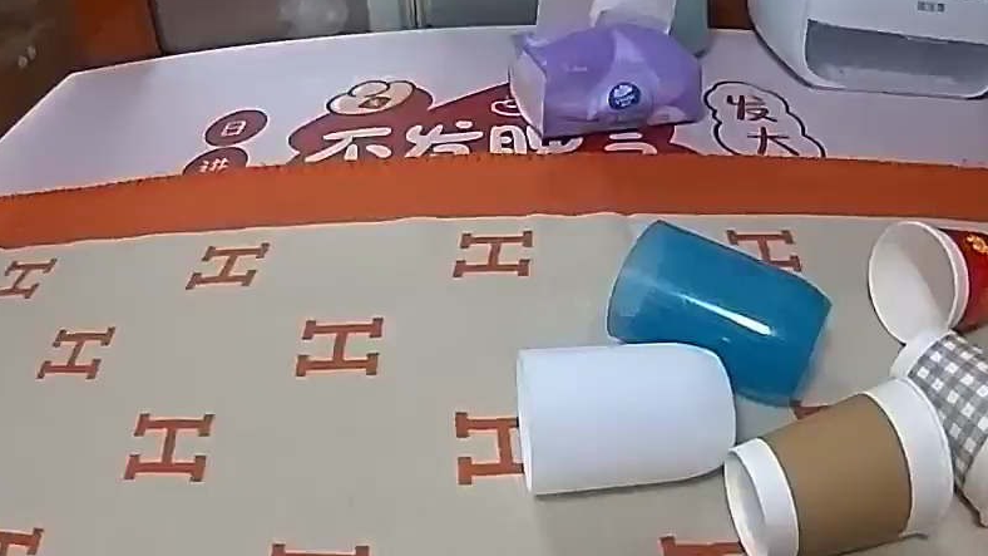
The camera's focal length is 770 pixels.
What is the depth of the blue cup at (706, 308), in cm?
39.4
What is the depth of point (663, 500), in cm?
35.7
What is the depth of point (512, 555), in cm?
33.8
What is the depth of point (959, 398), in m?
0.326
